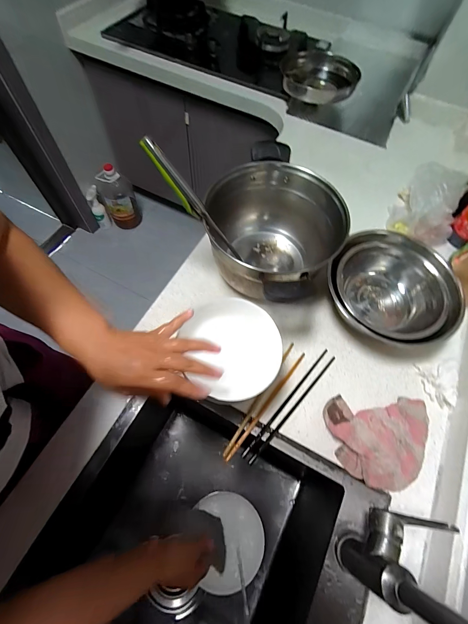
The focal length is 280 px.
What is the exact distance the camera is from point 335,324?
54.8 cm

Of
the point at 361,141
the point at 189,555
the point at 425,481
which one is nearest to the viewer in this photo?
the point at 189,555

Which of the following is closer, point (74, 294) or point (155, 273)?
point (74, 294)

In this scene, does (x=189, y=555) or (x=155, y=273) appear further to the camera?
(x=155, y=273)

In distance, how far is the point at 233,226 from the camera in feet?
2.033

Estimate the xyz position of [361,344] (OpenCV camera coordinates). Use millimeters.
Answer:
(242, 62, 541)

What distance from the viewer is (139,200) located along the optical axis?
5.493 ft

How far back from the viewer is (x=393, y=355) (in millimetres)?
537

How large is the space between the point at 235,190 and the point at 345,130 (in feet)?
1.715

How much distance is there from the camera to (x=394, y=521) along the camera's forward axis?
357 millimetres

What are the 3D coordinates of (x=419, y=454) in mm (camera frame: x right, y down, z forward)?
(297, 228, 455)

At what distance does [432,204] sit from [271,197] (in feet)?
1.083

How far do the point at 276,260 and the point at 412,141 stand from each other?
2.122 feet

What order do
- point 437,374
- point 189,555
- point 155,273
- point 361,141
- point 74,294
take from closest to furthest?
point 74,294, point 189,555, point 437,374, point 361,141, point 155,273

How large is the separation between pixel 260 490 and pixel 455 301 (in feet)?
1.695

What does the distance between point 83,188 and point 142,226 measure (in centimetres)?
32.8

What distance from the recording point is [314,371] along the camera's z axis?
1.682 ft

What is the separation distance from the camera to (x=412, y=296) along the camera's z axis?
0.533 metres

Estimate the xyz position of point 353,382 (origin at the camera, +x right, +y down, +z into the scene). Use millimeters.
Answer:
(215, 127, 513)

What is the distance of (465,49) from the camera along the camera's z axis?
779mm

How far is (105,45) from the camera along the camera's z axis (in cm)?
117.8

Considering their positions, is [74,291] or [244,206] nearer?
[74,291]

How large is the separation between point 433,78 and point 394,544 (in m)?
1.154
